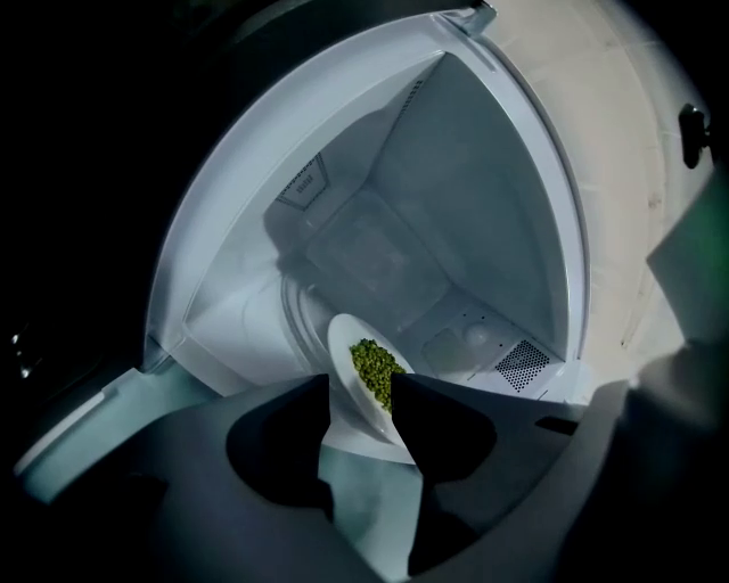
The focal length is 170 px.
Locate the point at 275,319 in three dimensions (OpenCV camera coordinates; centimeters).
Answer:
(-7.0, 2.2, 12.6)

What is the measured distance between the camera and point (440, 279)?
0.354 meters

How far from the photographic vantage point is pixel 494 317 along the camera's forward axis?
0.233 meters

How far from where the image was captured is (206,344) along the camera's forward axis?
0.247ft

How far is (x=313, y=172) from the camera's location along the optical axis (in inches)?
5.53

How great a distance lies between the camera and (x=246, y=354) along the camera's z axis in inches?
3.63

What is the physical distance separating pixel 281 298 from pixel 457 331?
0.274 meters

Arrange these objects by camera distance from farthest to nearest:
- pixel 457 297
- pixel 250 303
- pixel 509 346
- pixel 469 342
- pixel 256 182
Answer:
pixel 457 297 → pixel 469 342 → pixel 509 346 → pixel 250 303 → pixel 256 182

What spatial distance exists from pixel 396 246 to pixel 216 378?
0.326 metres

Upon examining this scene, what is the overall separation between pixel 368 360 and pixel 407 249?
0.250m

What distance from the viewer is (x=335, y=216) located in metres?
0.286

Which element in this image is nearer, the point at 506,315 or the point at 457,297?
the point at 506,315

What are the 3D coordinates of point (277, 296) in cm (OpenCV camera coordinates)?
(-7.8, 0.5, 14.7)

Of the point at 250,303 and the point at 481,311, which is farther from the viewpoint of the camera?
the point at 481,311

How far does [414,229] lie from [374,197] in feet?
0.304

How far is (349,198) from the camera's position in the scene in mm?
271

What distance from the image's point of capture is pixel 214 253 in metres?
0.057

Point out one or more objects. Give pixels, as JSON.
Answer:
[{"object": "plate", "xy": [345, 342]}]
